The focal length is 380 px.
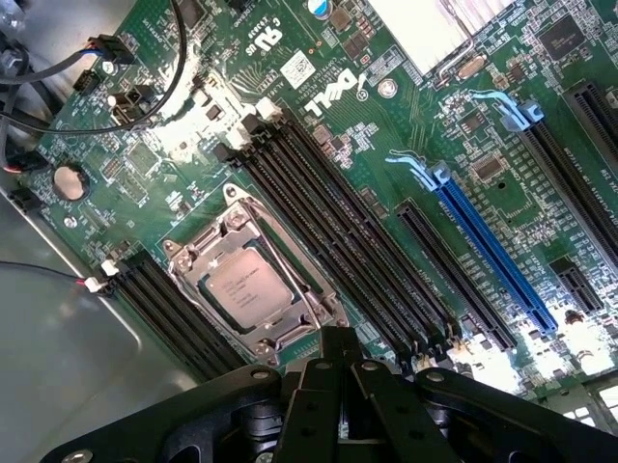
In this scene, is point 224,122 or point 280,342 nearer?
point 224,122

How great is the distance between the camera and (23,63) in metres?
0.217

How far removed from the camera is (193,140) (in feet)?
0.654

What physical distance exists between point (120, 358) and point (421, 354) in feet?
0.595

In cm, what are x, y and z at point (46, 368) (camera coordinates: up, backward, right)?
(-7.1, -20.1, -14.0)

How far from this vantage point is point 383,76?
0.166 meters

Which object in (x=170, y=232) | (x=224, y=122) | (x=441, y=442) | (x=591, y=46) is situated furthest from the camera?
(x=170, y=232)

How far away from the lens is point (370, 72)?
0.167 meters

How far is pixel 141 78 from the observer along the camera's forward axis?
0.194 m

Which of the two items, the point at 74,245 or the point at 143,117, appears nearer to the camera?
the point at 143,117

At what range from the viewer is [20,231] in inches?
9.10

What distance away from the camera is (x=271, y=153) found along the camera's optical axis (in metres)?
0.189

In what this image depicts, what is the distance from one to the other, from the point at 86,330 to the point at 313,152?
0.175 m

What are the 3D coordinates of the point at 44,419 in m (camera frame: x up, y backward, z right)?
(-0.092, -0.188, -0.132)

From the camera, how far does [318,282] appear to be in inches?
8.24

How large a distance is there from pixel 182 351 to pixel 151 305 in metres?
0.037

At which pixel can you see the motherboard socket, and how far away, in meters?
(253, 282), 0.212 meters

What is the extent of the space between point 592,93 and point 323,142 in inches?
4.24
